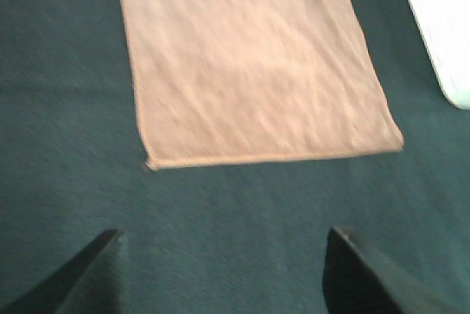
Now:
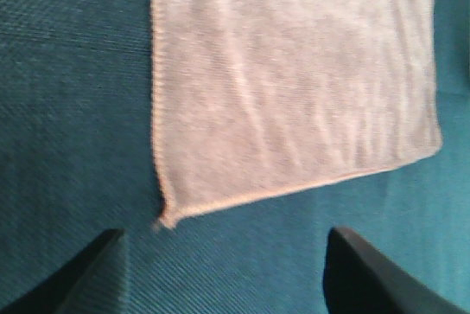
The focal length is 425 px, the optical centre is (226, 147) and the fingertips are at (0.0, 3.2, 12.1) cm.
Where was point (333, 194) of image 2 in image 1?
[287, 167]
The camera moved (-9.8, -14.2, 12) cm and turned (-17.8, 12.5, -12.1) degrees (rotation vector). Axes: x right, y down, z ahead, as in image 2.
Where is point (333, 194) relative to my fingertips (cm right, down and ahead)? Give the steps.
Match in image 1: (287, 167)
Lens distortion: small
Without the rotation = (287, 167) rotated by (17.8, -12.5, 12.1) degrees = (203, 36)
Disparity in y = 36 - 194 = -158 px
Pixels from centre = 36 - 147 = -111 px
Depth = (focal length * move down - pixels from centre * move ahead) / disparity = (425 * (-14.2) - (-111) * 12) / (-158) = (-6035 - (-1332)) / (-158) = -4703 / (-158) = 29.8 cm
Right of the camera = (x - centre x) * depth / focal length = (333 - 226) * 29.8 / 425 = 7.5 cm
Down from the camera = (y - centre y) * depth / focal length = (194 - 147) * 29.8 / 425 = 3.3 cm
Offset = (right, down, depth) - fingertips = (7.5, 3.3, 29.8) - (0.0, 3.2, 12.1) = (7.5, 0.1, 17.7) cm
Between the fingers? no
